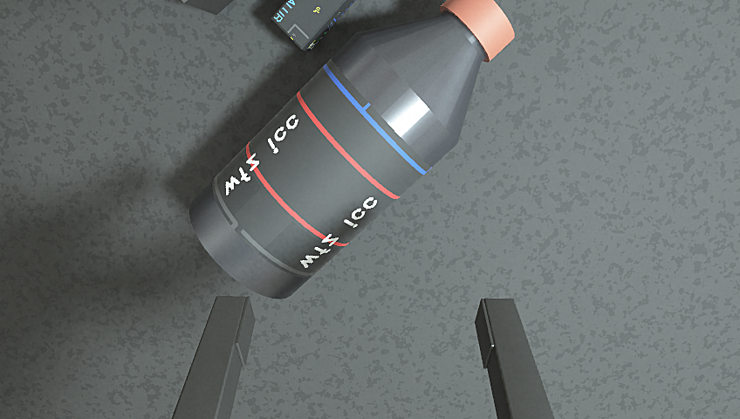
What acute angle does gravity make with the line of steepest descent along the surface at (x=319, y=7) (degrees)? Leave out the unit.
90
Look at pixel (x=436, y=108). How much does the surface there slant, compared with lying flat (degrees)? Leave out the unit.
37
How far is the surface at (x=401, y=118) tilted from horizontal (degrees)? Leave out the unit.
7
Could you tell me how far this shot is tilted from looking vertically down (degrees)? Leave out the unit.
16
